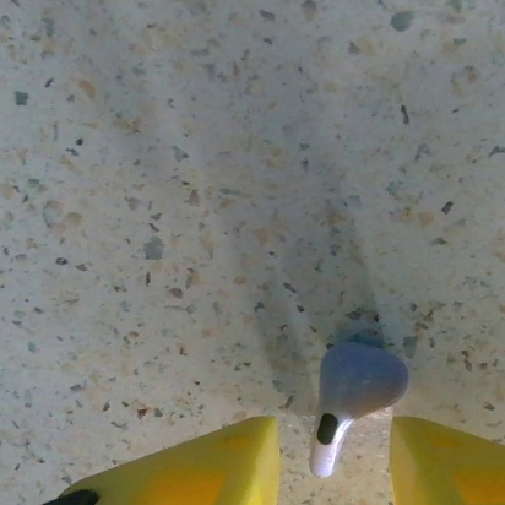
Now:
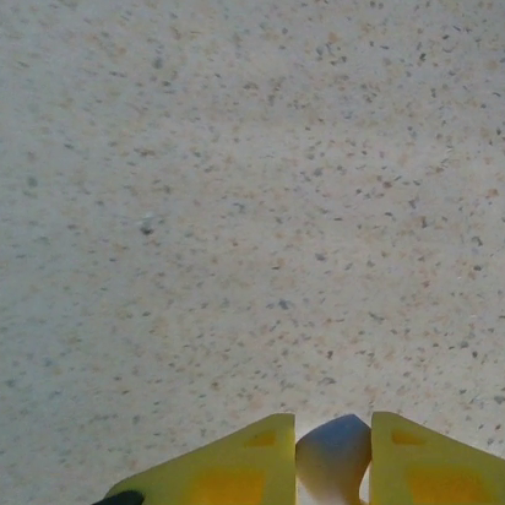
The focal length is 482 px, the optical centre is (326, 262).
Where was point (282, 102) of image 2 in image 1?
[434, 352]
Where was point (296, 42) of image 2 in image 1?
[473, 233]
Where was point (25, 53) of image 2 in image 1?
out of view
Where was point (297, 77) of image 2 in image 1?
[472, 307]
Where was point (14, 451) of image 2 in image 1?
out of view
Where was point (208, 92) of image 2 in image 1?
[269, 317]
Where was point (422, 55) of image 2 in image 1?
out of view
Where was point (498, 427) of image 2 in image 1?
out of view
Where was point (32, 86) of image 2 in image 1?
out of view
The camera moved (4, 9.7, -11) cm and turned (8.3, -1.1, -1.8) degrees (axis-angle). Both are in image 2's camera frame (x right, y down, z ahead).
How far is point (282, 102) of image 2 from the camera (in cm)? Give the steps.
Match in image 1: (434, 352)
Lens distortion: small
Without the rotation = (434, 352) rotated by (-8.3, 1.1, 1.8) degrees = (444, 431)
Shift in y = 431 - 102 = 329 px
Pixels from centre = 431 - 262 = 169 px
Depth = (focal length · move down - pixels from centre · move ahead) / shift = (482 · 9.7 - 169 · (-11)) / 329 = (4675.4 - (-1859)) / 329 = 6534.4 / 329 = 19.9 cm
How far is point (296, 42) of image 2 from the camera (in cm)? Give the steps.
Match in image 1: (473, 233)
Lens distortion: small
Without the rotation = (473, 233) rotated by (-8.3, 1.1, 1.8) degrees = (483, 308)
Shift in y = 308 - 42 = 266 px
Pixels from centre = 308 - 262 = 46 px
Depth = (focal length · move down - pixels from centre · move ahead) / shift = (482 · 9.7 - 46 · (-11)) / 266 = (4675.4 - (-506)) / 266 = 5181.4 / 266 = 19.5 cm
